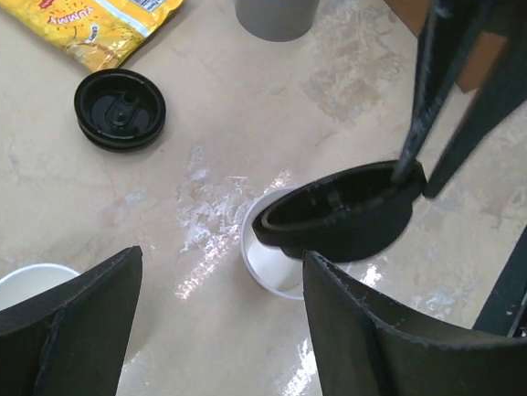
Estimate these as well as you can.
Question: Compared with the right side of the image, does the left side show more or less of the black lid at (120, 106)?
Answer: more

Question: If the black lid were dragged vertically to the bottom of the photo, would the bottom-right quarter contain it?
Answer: no

